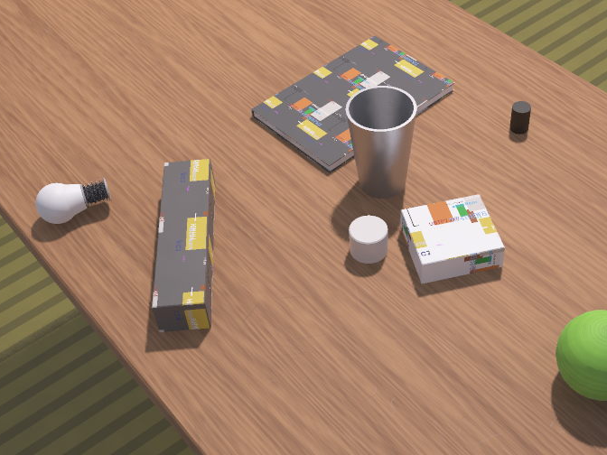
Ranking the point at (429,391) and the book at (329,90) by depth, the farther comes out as the book at (329,90).
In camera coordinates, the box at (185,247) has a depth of 88.2 cm.
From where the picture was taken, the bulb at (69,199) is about 94.8 cm away.
